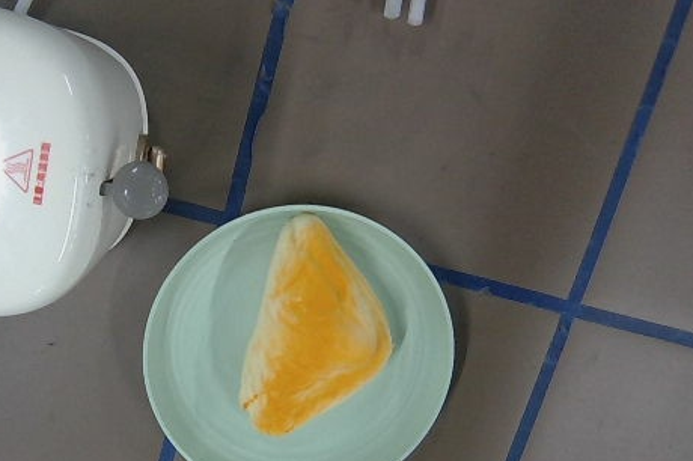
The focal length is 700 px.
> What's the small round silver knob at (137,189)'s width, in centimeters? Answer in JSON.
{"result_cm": 2.4}
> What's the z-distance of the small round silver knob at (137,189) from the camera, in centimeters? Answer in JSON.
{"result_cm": 29.4}
